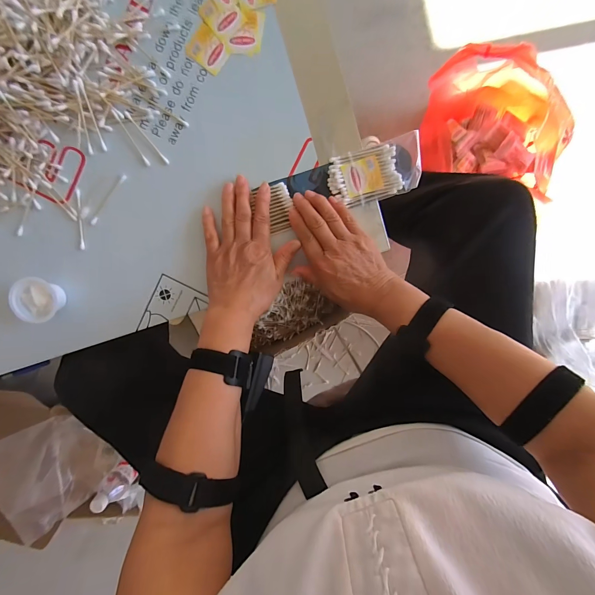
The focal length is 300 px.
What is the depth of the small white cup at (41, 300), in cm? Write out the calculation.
Edge pixels: (8, 300), (66, 300)
Actual size: about 7.1 cm
Size in the image = 66 - 8 = 58 px
Distance = focal length * actual size / size in the image = 300 * 7.1 / 58 = 36.7 cm
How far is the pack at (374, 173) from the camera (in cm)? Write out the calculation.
Edge pixels: (329, 189), (421, 158)
Actual size: about 11.8 cm
Size in the image = sqrt((421 - 329)^2 + (189 - 158)^2) = 97 px
Distance = focal length * actual size / size in the image = 300 * 11.8 / 97 = 36.5 cm
